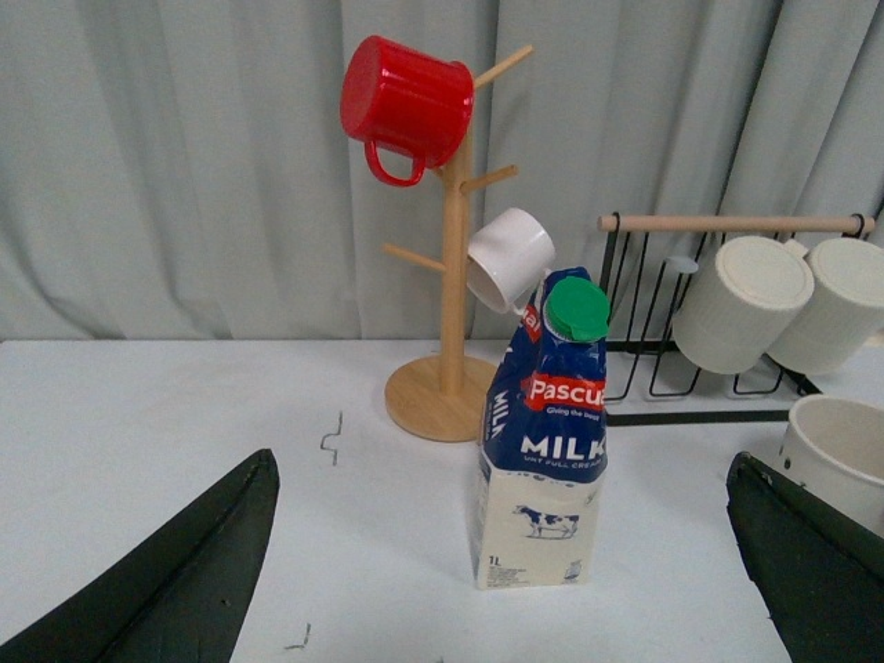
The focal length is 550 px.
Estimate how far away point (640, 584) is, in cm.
36.5
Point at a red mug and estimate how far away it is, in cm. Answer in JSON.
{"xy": [406, 100], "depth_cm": 34.7}
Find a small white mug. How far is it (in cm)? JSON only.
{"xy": [833, 442], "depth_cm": 41.5}
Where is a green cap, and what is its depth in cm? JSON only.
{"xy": [578, 310], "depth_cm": 26.2}
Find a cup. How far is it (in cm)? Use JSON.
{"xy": [511, 254], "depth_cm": 45.9}
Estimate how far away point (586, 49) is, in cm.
44.6
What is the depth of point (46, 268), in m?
0.563
